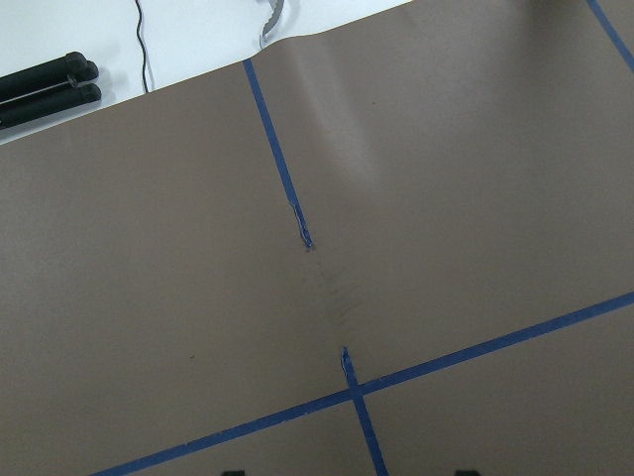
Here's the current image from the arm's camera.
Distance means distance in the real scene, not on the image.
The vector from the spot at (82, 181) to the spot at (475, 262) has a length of 45 centimeters.
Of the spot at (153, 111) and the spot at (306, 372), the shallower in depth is the spot at (306, 372).
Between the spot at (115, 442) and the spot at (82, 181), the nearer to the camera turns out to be the spot at (115, 442).
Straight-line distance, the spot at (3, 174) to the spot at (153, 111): 19 centimeters.
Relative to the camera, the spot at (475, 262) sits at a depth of 46 centimeters.
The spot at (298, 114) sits 53 centimeters from the camera.
